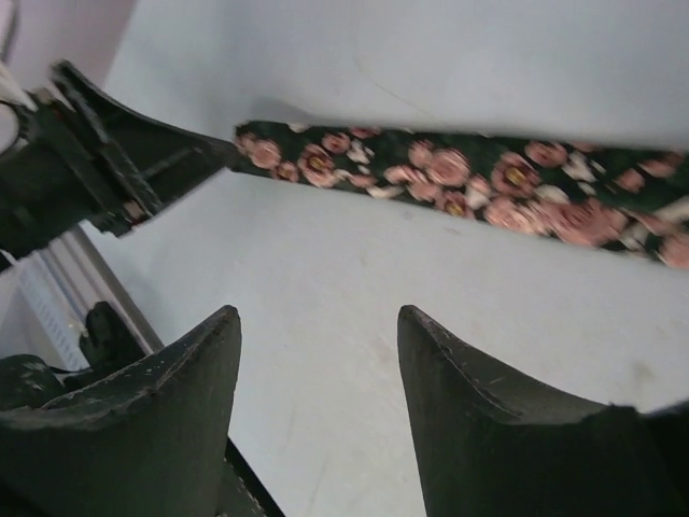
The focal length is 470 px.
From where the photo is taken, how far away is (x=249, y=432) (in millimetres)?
383

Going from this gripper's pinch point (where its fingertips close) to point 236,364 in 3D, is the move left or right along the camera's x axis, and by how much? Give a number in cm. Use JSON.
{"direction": "left", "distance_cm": 2.4}

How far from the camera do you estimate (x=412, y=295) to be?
305mm

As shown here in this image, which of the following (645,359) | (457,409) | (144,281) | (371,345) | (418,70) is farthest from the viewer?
(144,281)

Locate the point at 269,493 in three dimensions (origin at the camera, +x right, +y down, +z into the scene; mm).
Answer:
(-62, 193, 375)

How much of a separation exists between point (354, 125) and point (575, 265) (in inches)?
6.49

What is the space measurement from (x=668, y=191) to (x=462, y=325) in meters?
0.127

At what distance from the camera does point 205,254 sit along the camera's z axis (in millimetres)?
399

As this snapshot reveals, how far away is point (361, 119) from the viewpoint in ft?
1.045

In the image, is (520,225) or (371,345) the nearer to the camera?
(520,225)

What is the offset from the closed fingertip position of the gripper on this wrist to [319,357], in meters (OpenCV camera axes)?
(-0.010, 0.055, 0.196)

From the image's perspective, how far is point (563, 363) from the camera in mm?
263

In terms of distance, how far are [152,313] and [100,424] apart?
412mm

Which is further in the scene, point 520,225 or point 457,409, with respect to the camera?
point 520,225

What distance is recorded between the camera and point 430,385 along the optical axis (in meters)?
0.105

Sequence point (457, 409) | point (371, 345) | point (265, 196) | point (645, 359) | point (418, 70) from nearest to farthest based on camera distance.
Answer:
point (457, 409)
point (645, 359)
point (418, 70)
point (371, 345)
point (265, 196)

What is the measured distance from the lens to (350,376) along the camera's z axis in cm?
33.2

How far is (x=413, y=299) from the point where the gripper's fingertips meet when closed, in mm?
166

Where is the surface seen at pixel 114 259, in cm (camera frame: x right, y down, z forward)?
(-23.8, 0.1, 46.6)

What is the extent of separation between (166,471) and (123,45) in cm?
48.2

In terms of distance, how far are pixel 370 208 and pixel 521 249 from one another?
10.0cm

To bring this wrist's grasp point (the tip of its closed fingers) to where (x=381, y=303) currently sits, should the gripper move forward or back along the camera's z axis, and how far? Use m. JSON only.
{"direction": "forward", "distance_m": 0.168}

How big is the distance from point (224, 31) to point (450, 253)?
263mm

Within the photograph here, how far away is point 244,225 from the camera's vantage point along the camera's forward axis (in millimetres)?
375

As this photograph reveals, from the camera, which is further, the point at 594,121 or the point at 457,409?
the point at 594,121

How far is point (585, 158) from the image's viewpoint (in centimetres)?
24.7

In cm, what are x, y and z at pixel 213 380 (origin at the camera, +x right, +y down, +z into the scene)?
(-3.2, 3.0, 11.0)
